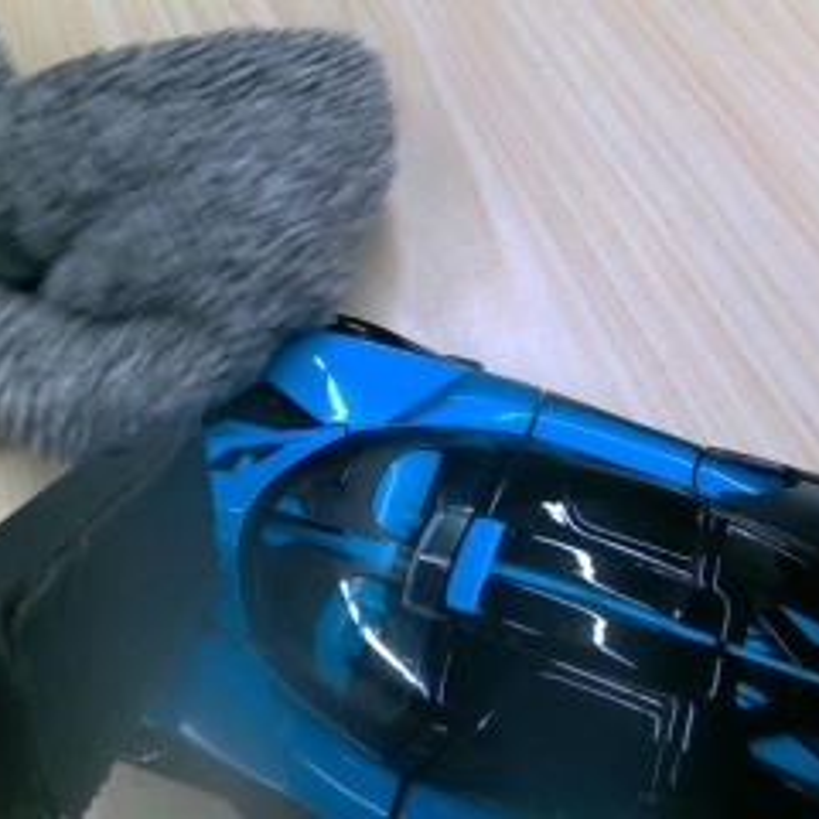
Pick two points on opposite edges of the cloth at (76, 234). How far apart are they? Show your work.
Physical size ≈ 6.3 cm
Edges: (64, 452), (87, 61)
Size in the image = √((87 - 64)² + (452 - 61)²) = 392 px
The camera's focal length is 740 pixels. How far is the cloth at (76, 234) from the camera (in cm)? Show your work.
Distance from the camera = focal length · physical size / size in the image = 740 · 6.3 / 392 = 11.9 cm
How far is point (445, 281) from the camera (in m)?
0.148
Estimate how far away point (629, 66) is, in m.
0.179
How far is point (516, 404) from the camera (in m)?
0.109
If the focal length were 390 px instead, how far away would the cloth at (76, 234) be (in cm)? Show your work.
Distance from the camera = focal length · physical size / size in the image = 390 · 6.3 / 392 = 6.3 cm
